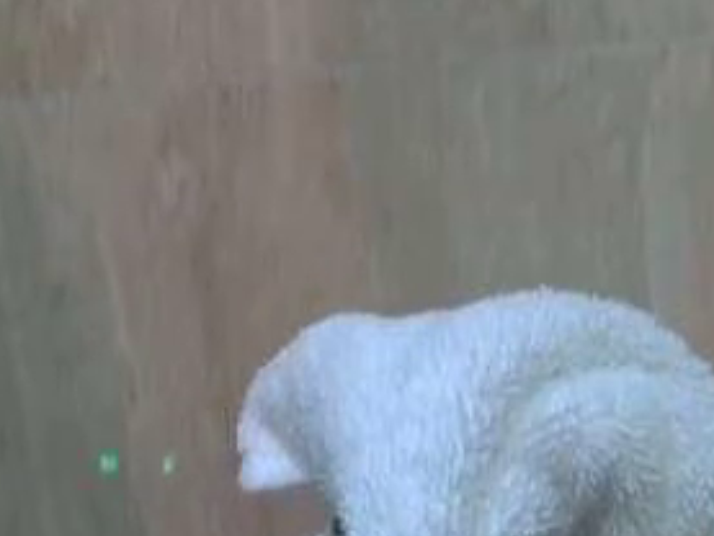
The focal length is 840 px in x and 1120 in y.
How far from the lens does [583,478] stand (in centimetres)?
15.7

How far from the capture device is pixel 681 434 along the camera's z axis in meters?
0.161

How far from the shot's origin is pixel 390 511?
0.522 feet

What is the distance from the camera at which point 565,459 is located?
6.18 inches
